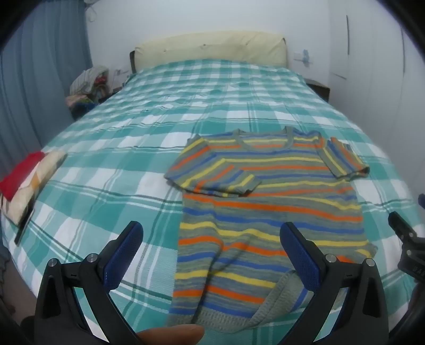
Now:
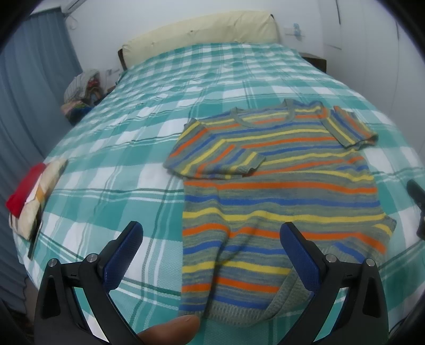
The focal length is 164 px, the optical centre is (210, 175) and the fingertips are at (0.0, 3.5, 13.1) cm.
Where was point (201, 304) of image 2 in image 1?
[191, 308]
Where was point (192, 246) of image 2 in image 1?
[187, 255]
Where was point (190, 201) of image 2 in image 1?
[188, 214]
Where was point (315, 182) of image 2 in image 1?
[305, 208]
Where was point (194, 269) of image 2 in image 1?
[187, 276]
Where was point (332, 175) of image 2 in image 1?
[322, 203]
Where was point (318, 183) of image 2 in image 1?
[307, 209]
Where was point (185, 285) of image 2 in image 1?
[177, 291]
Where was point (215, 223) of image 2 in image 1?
[210, 236]
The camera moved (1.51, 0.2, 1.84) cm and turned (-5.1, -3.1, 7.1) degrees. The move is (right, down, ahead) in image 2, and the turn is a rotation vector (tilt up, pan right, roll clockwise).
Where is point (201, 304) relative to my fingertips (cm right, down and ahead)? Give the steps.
In image 1: (191, 308)
Lens distortion: too large to triangulate
Depth by eye ≈ 13.7 cm
Right of the camera ≈ -1.0 cm
Down from the camera ≈ 13.9 cm
From the fingertips = (right, down, depth) − fingertips = (-1.0, 13.9, 13.7) − (0.0, 3.5, 13.1) = (-1.0, 10.4, 0.6) cm
Is that point where the fingertips would close? no
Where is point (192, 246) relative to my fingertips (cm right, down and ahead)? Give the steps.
In image 1: (187, 255)
Lens distortion: small
Corrected for the turn = (187, 255) rotated by (5.1, 3.1, -7.1) degrees = (205, 239)
Shift in x = 205 − 192 = 13 px
Pixels from centre = 205 − 210 = -5 px
Depth = (focal length × move right − pixels from centre × move ahead) ÷ shift = (164 × 1.51 − (-5) × 1.84) ÷ 13 = (247.64 − (-9.2)) ÷ 13 = 256.84 ÷ 13 = 19.8 cm
Right of the camera ≈ -2.3 cm
Down from the camera ≈ 9.1 cm
From the fingertips = (right, down, depth) − fingertips = (-2.3, 9.1, 19.8) − (0.0, 3.5, 13.1) = (-2.3, 5.6, 6.7) cm
Is that point where the fingertips would close? no
